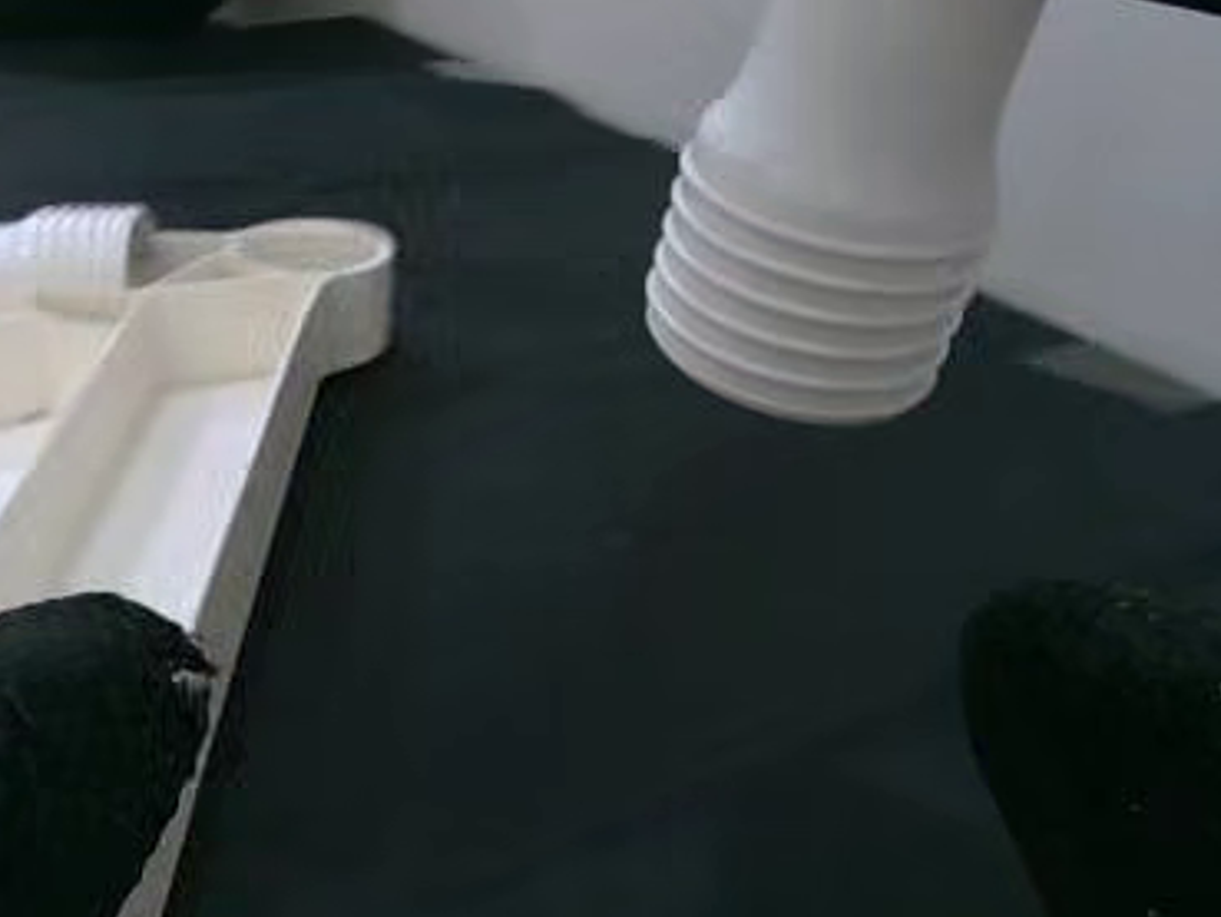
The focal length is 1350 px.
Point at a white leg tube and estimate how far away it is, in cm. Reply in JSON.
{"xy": [832, 223], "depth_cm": 19.0}
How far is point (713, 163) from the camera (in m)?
0.199
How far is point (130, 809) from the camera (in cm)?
8.9
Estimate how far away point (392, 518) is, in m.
0.384
